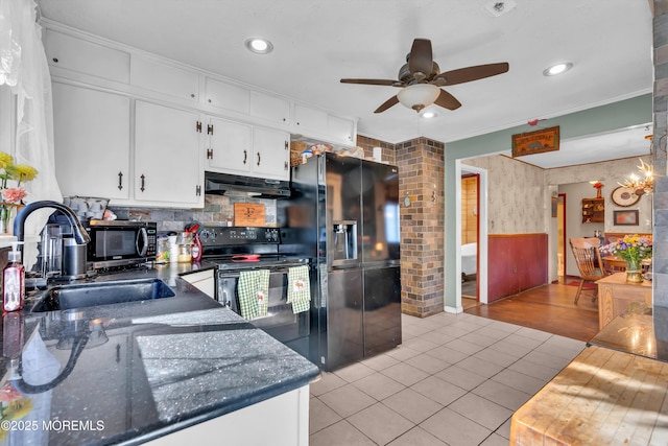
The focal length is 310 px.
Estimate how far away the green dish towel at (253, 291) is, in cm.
234.0
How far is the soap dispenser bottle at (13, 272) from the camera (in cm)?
105.3
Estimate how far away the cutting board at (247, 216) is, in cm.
301.6
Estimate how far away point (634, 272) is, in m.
2.801
